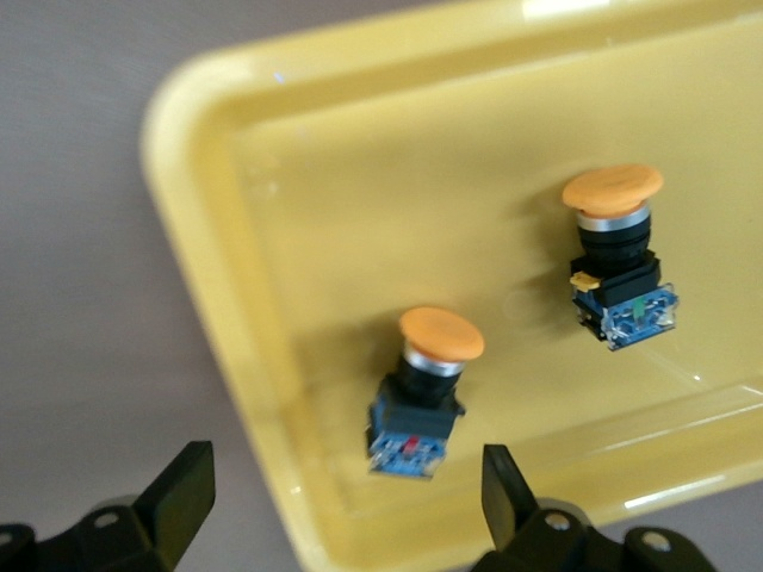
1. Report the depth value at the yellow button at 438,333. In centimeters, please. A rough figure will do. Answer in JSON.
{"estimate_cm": 20}
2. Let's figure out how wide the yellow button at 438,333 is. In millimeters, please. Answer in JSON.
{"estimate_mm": 39}
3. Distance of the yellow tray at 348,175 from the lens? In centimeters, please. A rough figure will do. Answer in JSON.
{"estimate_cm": 20}
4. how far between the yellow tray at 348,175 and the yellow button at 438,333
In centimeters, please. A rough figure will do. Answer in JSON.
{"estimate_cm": 8}
